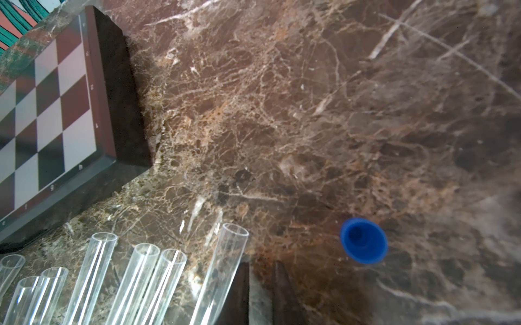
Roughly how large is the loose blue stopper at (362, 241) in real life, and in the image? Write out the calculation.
True size ≈ 1.6 cm
Edges: (356, 261), (370, 221)
Size in pixels = √((370 − 356)² + (261 − 221)²) = 42 px
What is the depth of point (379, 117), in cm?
9.4
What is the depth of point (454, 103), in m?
0.084
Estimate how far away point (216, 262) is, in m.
0.110
